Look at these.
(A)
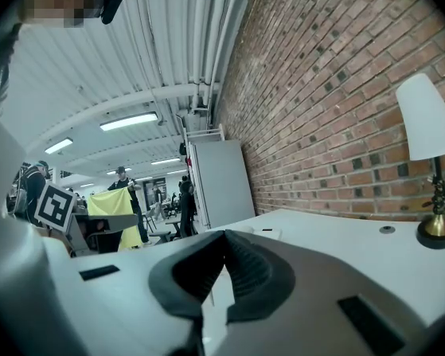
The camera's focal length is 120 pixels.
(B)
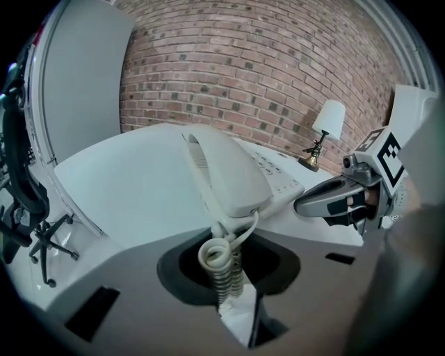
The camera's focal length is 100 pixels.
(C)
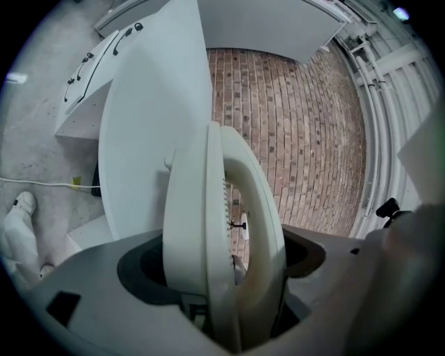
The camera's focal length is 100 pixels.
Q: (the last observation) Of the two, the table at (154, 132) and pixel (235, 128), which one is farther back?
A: pixel (235, 128)
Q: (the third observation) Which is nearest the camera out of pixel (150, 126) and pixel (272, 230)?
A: pixel (272, 230)
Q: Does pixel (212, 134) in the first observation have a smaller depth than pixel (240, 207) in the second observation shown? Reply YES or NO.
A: NO
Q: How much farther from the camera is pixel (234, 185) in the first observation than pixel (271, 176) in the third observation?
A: 0.53 m
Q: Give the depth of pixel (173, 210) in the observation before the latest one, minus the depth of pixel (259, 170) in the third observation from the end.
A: -0.96 m
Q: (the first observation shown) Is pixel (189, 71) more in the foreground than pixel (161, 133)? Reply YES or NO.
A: YES
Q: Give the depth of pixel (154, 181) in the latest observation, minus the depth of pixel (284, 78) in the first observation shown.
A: -0.41 m
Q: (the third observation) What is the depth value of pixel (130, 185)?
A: approx. 0.08 m
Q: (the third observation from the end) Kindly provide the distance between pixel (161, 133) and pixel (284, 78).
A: approx. 3.44 m
